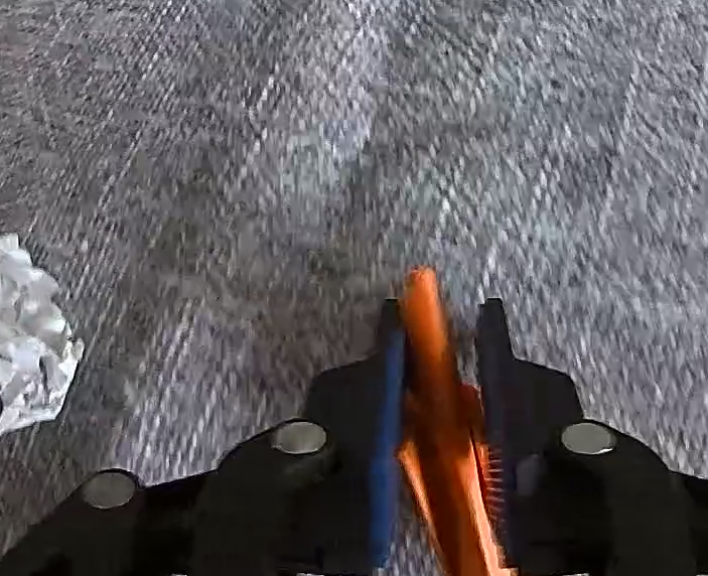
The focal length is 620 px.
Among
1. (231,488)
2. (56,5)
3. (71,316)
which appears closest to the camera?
(231,488)

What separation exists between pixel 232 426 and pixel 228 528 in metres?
0.072

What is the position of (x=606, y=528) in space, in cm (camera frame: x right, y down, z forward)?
(2.8, 2.9, 6.4)

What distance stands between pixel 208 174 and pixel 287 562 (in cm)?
11.8

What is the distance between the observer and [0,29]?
0.719 feet

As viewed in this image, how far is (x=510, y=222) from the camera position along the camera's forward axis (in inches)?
5.44

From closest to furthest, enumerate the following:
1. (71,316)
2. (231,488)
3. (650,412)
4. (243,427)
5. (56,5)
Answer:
1. (231,488)
2. (650,412)
3. (243,427)
4. (71,316)
5. (56,5)

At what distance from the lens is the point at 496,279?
5.31 inches

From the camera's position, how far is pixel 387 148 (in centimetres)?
15.2

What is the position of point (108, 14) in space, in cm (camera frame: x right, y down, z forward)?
(-9.3, -9.5, 19.9)

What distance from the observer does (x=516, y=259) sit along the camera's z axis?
0.135 m

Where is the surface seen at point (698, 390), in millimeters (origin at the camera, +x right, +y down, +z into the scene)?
(71, 25, 116)

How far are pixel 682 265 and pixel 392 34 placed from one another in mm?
100

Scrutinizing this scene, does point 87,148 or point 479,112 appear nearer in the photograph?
point 479,112

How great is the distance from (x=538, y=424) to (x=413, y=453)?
0.107 feet

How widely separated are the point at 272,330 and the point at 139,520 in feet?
0.249

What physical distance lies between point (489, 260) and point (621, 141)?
0.145 feet

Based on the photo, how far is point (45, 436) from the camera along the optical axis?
0.499ft

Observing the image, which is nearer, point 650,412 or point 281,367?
point 650,412

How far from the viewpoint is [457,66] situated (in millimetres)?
154

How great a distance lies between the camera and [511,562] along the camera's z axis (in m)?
0.071

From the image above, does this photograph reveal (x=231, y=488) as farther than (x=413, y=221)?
No

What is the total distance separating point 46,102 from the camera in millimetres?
192
